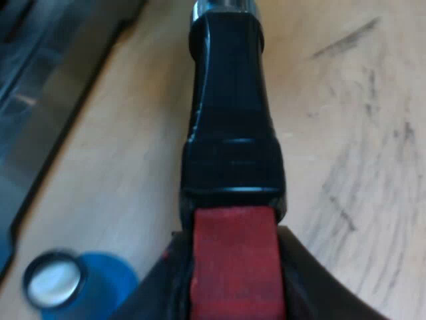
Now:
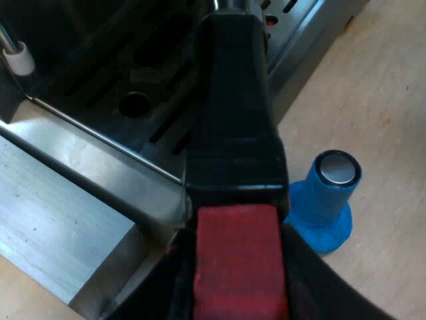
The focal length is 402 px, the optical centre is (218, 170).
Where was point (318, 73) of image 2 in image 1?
[102, 94]
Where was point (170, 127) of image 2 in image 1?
out of view
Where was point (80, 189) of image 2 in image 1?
out of view
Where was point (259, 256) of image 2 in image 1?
moved
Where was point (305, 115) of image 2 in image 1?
[86, 157]
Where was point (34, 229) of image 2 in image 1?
out of view
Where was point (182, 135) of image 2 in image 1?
out of view
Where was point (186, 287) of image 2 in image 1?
on the gripper
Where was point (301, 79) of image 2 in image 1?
[54, 122]
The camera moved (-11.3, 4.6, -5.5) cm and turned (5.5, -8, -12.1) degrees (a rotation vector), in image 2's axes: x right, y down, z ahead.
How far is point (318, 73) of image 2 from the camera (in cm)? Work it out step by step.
Same point in image 1: (102, 94)
Lens distortion: small
With the camera's turn undone = (102, 94) rotated by (-5.5, 8, 12.1) degrees = (175, 119)
Disparity in x = 175 - 318 = -143 px
Pixels from centre = 175 - 218 = -43 px
Depth = (focal length * move right - pixels from centre * move ahead) / disparity = (402 * (-11.3) - (-43) * (-5.5)) / (-143) = (-4542.6 - 236.5) / (-143) = -4779.1 / (-143) = 33.4 cm
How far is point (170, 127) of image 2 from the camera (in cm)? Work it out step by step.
Same point in image 1: out of view, so can't triangulate
Depth ~ 23.8 cm
